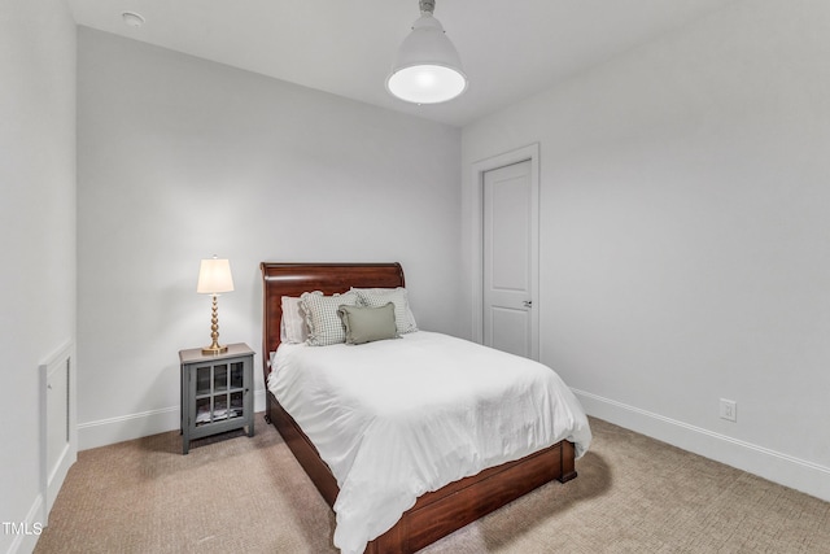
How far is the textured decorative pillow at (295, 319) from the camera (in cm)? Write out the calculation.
Edges: (294, 296), (293, 343)
Real size ≈ 37.4 cm
Size in pixels = sqrt((294 - 293)^2 + (343 - 296)^2) = 47 px
Focal length ≈ 380 px
Depth = focal length * real size / size in pixels = 380 * 37.4 / 47 = 302.4 cm
